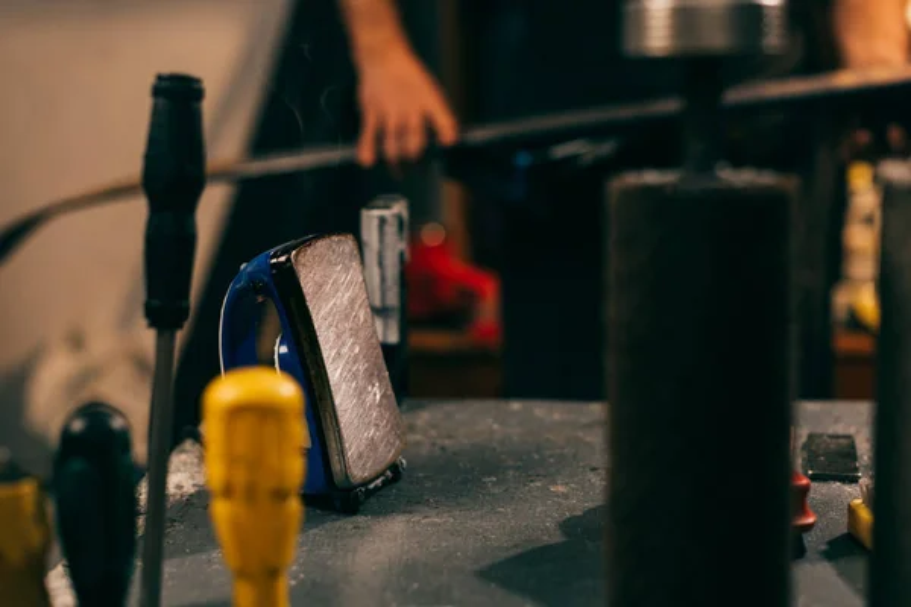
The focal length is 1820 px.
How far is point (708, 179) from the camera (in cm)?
66.1
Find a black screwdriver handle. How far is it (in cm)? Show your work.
Position in the image: (173, 196)
Edges: (167, 330), (179, 75)
Size in pixels = √((179 − 167)² + (330 − 75)²) = 255 px
True size ≈ 11.3 cm
Depth = focal length × true size ÷ size in pixels = 1820 × 11.3 ÷ 255 = 80.7 cm
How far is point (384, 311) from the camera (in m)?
1.001
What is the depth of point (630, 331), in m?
0.672
